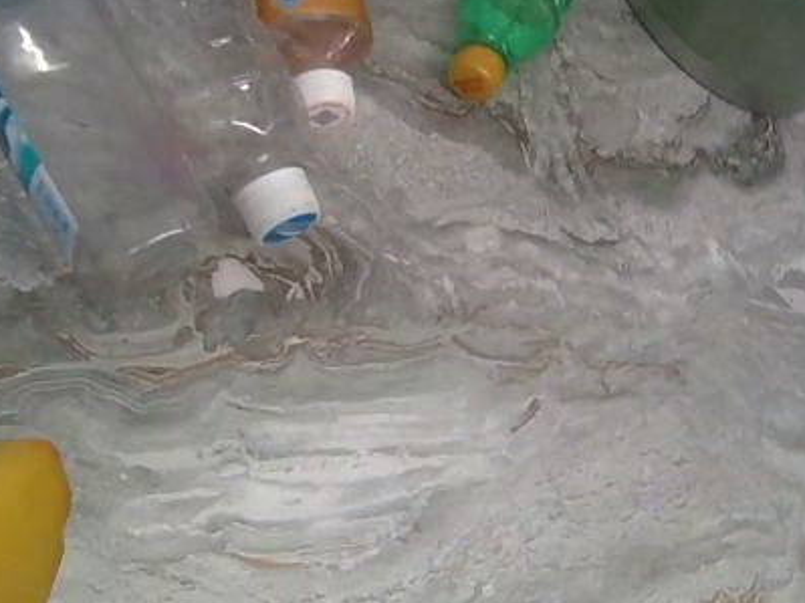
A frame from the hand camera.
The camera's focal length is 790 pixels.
If this photo were printed on thin paper and viewed from the printed side, on which side would the blue-labelled bottle at (x=81, y=132) be: left or right?
Answer: left
Relative to the blue-labelled bottle at (x=81, y=132), is the camera's pointing error a leftward one?
Answer: no
If a photographer sorted just the green bottle at (x=515, y=1) and the blue-labelled bottle at (x=81, y=132) into near and far layers, would the blue-labelled bottle at (x=81, y=132) go in the background or the foreground?
Answer: the foreground
